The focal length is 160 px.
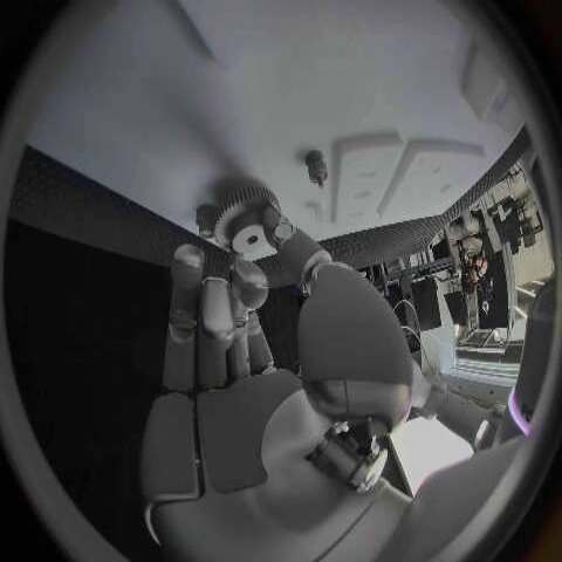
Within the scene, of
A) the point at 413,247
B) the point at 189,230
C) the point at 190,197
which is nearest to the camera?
the point at 190,197

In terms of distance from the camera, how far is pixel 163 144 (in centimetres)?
6.5

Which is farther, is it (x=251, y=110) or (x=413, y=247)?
(x=413, y=247)

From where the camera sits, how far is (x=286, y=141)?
0.085m

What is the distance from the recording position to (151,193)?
0.094 m

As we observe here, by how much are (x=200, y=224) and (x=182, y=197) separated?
0.084 feet

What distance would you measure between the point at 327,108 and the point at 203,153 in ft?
0.254

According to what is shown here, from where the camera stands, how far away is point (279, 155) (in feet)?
0.313

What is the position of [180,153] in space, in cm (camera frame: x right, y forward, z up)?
(-6.0, 7.6, 6.3)

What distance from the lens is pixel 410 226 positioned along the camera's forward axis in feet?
0.789

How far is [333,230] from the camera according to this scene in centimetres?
22.2

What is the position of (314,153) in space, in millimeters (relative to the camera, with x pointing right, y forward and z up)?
(27, 96, 71)

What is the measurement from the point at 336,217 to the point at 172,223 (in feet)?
0.627

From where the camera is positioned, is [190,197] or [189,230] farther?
[189,230]

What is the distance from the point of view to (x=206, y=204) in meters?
0.127

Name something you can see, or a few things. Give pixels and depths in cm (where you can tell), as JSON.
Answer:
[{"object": "short pin", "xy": [315, 165], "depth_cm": 9.5}, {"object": "gear", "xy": [244, 226]}]

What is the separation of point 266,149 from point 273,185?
35 mm

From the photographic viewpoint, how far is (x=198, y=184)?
103 mm
